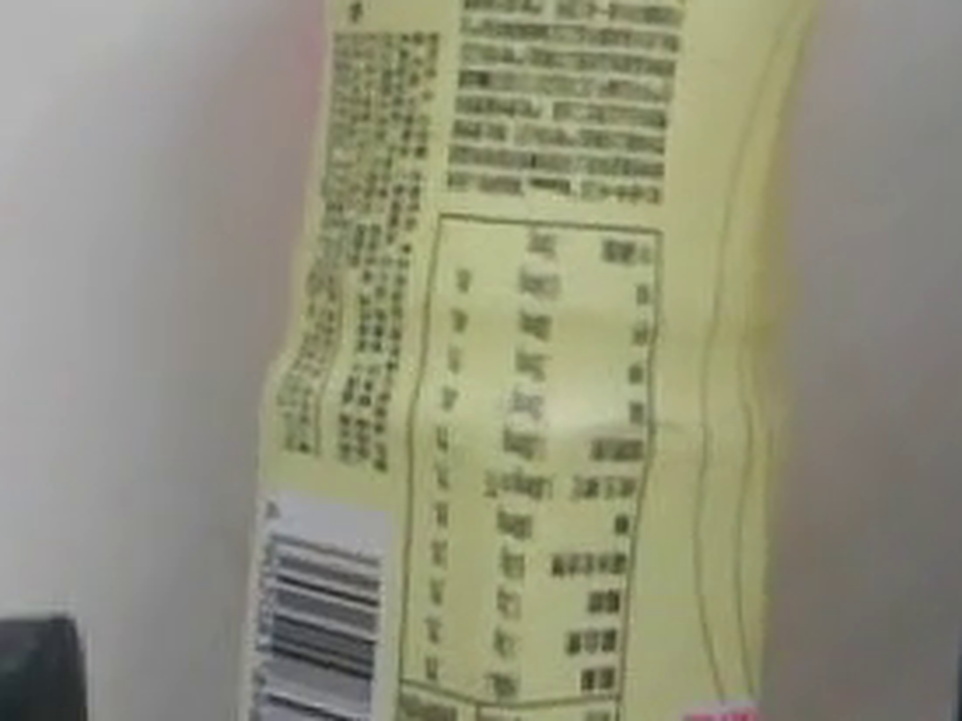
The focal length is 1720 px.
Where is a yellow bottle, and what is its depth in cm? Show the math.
Pixel: (526, 411)
Edges: (262, 422), (775, 462)
Apparent span = √((775 − 262)² + (462 − 422)²) = 515 px
Physical span ≈ 5.7 cm
Distance = focal length × physical span / apparent span = 1720 × 5.7 / 515 = 19.0 cm
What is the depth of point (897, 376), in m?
0.23
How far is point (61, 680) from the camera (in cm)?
11.1
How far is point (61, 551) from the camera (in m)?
0.25
